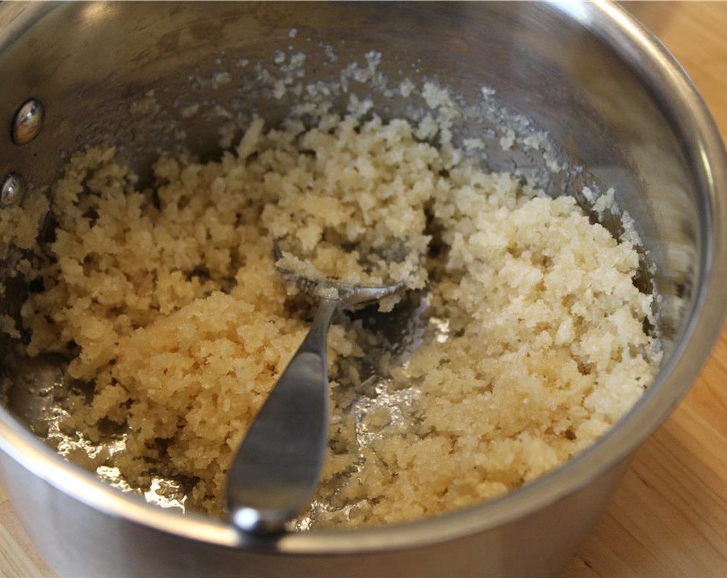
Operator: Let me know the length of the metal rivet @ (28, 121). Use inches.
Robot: 0.5
